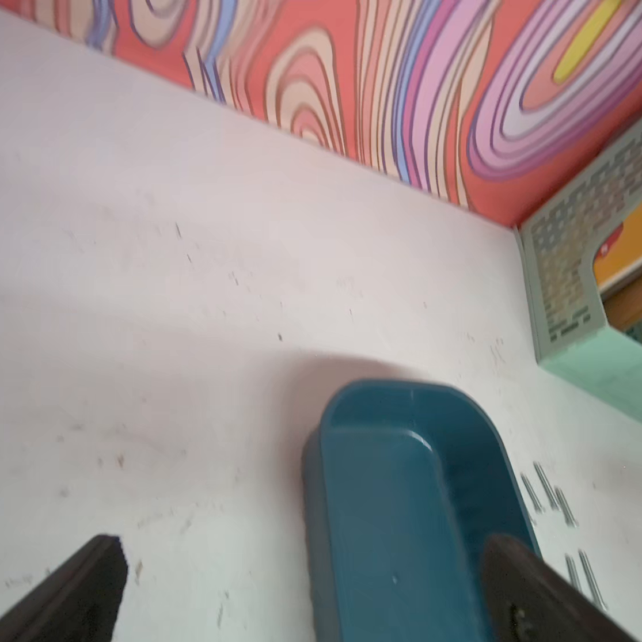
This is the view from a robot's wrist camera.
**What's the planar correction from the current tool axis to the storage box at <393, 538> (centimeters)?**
The sideways and vertical offset from the gripper's axis to the storage box at <393, 538> is 7.3 cm right and 17.8 cm down.

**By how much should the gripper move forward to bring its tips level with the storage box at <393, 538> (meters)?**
That'd be 0.140 m.

